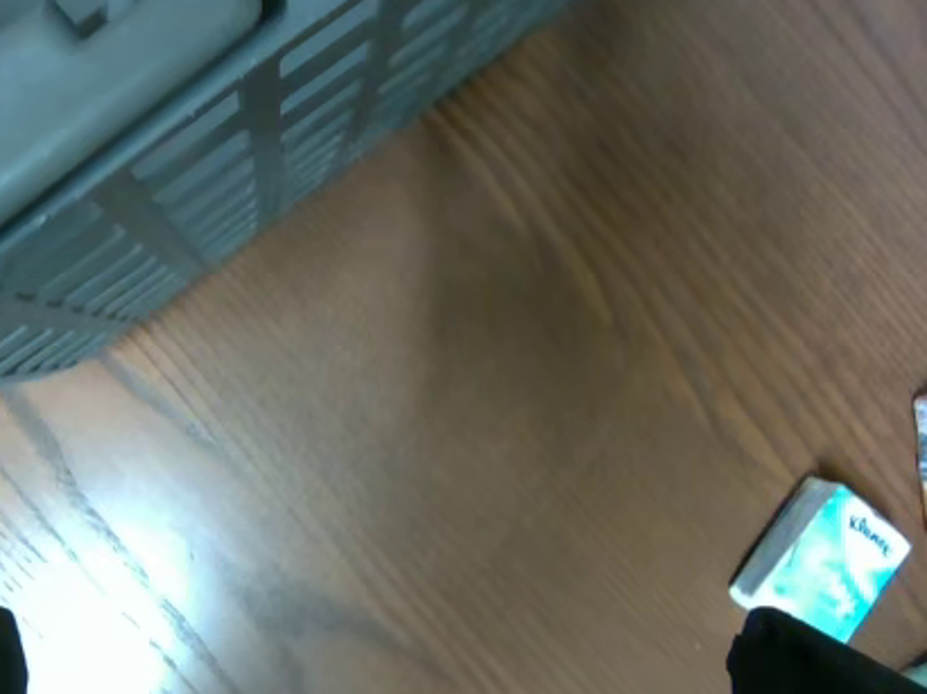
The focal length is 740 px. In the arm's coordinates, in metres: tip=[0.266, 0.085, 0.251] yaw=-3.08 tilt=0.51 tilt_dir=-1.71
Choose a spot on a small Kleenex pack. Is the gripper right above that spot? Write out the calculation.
Small Kleenex pack: pixel (826, 559)
Where the gripper would land: (308, 485)
Offset right in the picture ~ 0.244 m
Offset up in the picture ~ -0.032 m
Picture right, in the arm's axes = (cos(yaw), sin(yaw)) = (cos(-3.08), sin(-3.08)) = (-0.998, -0.062)
Picture up, in the arm's axes = (-sin(yaw), cos(yaw)) = (0.062, -0.998)
Move = offset right * picture right + offset up * picture up = 0.244 * (-0.998, -0.062) + (-0.032) * (0.062, -0.998) = (-0.245, 0.017) m
New position = tip + move = (0.266, 0.085) + (-0.245, 0.017) = (0.021, 0.102) m
Distance to move = sqrt((-0.245)**2 + 0.017**2) = 0.246 m
Lined up (within 0.02 m)? 0.246 >= 0.02, so no
